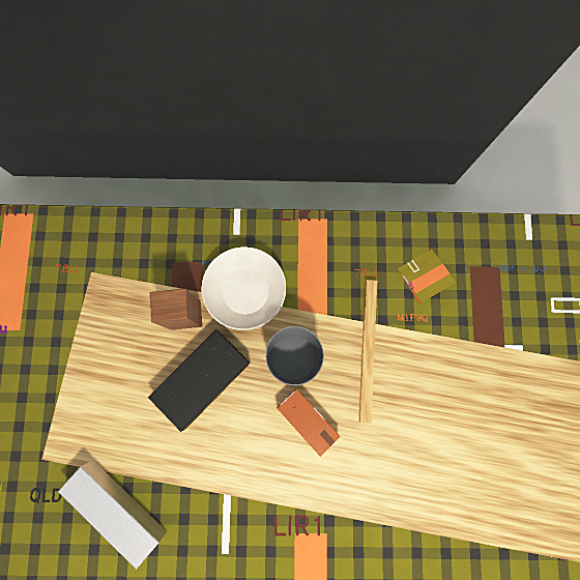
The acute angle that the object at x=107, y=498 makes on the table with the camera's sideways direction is 41°.
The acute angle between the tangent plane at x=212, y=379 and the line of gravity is 90°.
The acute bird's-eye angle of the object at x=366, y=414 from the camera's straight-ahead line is 0°.
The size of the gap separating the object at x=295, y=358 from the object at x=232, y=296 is 0.8 inches.
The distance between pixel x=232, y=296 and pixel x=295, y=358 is 4.2 inches.
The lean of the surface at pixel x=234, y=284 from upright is 90°.
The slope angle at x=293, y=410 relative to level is 0°.
